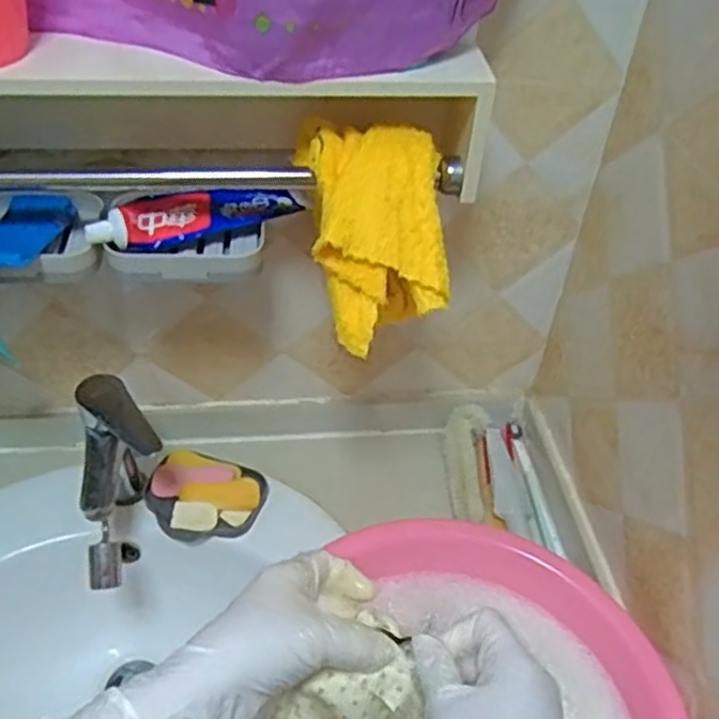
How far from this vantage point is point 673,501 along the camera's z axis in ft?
1.952

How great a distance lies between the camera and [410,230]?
1.761 ft

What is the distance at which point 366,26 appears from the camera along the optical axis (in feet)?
1.612

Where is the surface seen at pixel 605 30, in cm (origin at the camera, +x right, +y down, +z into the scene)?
(19.8, -26.5, 60.6)

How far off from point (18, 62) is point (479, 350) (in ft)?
1.761

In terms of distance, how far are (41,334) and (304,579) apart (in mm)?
479

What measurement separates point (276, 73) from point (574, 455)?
49.3 cm

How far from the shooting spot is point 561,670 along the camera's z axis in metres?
0.634

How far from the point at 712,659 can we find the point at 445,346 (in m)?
0.402

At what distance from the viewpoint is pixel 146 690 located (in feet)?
1.097

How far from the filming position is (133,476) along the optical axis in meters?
0.788

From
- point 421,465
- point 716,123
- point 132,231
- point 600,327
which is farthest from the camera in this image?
point 421,465

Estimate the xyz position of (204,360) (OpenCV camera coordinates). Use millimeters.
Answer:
(-166, 1, 809)

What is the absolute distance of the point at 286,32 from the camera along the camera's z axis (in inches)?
18.95

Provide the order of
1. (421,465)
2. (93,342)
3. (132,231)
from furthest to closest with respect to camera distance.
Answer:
(421,465), (93,342), (132,231)

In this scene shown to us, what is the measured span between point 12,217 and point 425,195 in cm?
34.1

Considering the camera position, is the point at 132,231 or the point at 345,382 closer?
the point at 132,231

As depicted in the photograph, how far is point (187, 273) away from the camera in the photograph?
23.99 inches

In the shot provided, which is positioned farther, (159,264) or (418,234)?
(159,264)

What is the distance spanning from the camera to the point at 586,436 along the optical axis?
75.4 centimetres

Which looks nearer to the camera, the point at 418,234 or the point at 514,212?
the point at 418,234

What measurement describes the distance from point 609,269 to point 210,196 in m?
0.360

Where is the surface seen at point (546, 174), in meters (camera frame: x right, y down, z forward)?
(0.173, -0.171, 0.697)
